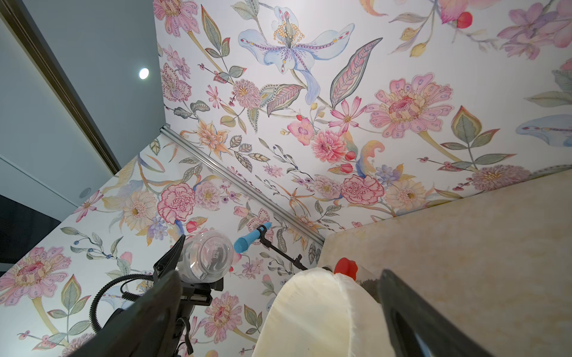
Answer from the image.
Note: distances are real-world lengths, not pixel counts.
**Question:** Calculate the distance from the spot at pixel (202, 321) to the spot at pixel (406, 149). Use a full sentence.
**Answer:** Going straight from the spot at pixel (202, 321) to the spot at pixel (406, 149) covers 87.7 cm.

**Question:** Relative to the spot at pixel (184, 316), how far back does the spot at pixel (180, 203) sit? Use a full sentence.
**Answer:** Depth-wise, the spot at pixel (180, 203) exceeds the spot at pixel (184, 316) by 52.5 cm.

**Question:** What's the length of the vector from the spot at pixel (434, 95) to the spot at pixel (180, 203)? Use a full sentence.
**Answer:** The spot at pixel (434, 95) and the spot at pixel (180, 203) sit about 92.9 cm from each other.

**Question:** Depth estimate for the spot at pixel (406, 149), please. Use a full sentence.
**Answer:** The camera depth at the spot at pixel (406, 149) is 49.0 cm.

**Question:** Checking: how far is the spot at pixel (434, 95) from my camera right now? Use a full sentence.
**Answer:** Measured from the camera, the spot at pixel (434, 95) is 38.8 cm away.

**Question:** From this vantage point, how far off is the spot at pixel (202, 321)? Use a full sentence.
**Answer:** The image puts the spot at pixel (202, 321) at a depth of 75.5 cm.

